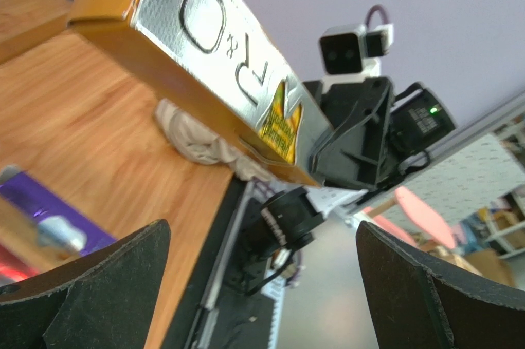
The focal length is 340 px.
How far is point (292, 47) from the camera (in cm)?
66.5
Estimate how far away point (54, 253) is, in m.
0.377
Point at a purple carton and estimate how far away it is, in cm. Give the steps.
Location: (66, 232)
Edge pixels: (35, 236), (62, 200)
Size in pixels = sqrt((62 - 35)**2 + (236 - 200)**2) = 45 px
Physical size ~ 4.5 cm
Distance from the camera = focal length * physical size / size in pixels = 340 * 4.5 / 45 = 34.0 cm
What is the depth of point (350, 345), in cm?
61.9
